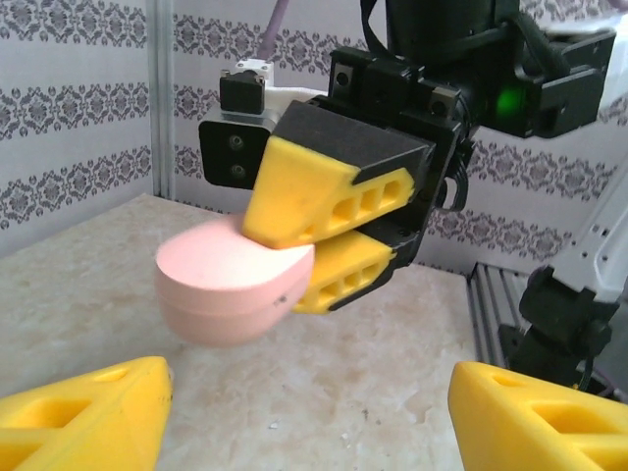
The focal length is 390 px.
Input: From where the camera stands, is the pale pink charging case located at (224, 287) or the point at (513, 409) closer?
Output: point at (513, 409)
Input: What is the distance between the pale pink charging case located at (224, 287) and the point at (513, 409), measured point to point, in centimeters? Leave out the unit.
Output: 6.9
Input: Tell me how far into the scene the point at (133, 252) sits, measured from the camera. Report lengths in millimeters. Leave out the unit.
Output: 645
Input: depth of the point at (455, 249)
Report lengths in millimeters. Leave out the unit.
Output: 785
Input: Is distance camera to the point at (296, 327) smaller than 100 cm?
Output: yes
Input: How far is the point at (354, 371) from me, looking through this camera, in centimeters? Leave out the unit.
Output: 47.3
